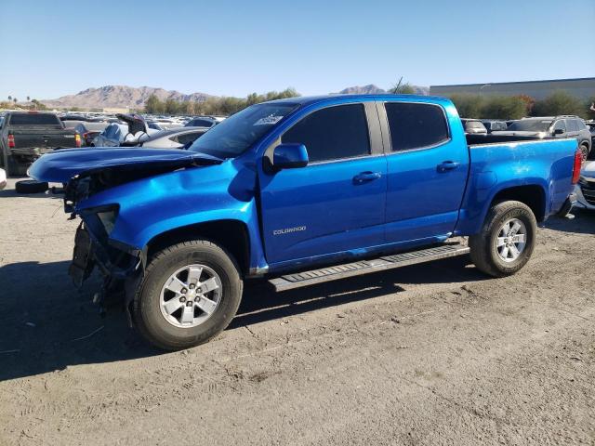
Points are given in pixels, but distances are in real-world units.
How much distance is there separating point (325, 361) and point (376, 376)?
1.36 ft

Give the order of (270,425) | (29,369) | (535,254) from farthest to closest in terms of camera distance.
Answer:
(535,254)
(29,369)
(270,425)

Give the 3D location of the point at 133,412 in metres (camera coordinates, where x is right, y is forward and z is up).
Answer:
(-1.06, 3.12, -1.22)

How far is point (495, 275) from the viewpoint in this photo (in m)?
5.60

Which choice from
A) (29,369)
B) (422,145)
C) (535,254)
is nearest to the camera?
(29,369)

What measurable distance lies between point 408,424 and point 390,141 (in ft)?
8.85

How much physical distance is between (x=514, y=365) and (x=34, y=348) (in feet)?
12.4

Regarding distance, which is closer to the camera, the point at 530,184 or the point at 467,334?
the point at 467,334

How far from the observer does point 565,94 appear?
53250 millimetres

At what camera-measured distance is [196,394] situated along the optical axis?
3.31 m

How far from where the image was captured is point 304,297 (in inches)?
199

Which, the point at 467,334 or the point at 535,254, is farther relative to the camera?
the point at 535,254

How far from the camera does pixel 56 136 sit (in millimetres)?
12664

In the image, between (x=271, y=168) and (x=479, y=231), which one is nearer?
(x=271, y=168)

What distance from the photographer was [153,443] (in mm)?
2807

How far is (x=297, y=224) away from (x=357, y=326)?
1.07 m

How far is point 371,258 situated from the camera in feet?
16.2

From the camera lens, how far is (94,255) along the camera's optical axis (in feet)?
13.3

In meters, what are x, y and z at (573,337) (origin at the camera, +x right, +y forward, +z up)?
(2.37, 4.16, -0.99)

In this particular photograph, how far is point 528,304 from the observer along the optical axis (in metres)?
4.88

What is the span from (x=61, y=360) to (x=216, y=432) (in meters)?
1.58

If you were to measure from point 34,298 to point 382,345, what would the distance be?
347 centimetres

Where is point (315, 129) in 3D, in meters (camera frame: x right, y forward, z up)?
(0.17, 4.42, 0.85)
